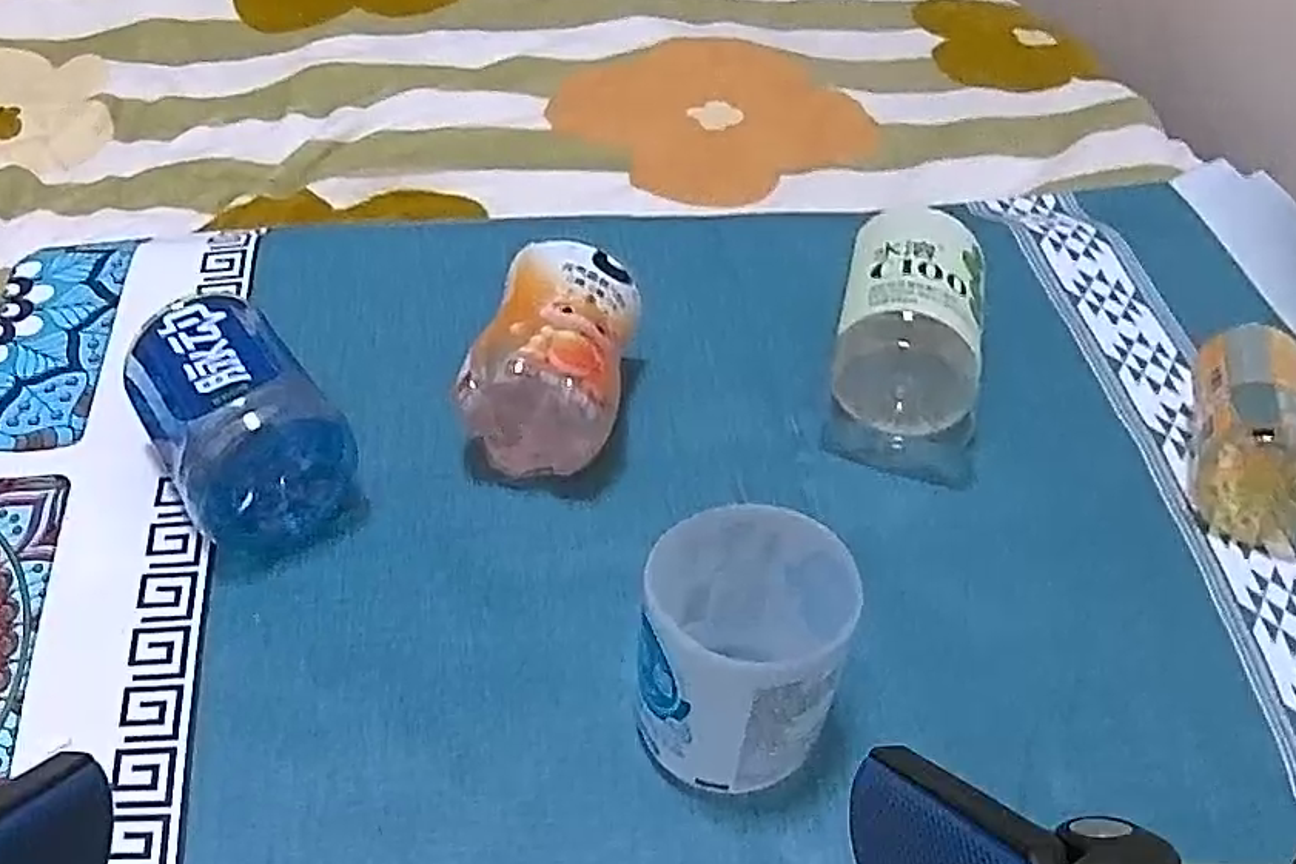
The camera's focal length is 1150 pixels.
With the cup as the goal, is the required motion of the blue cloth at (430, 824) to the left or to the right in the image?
Right
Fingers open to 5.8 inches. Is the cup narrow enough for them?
Yes
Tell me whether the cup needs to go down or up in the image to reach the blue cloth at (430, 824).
Down
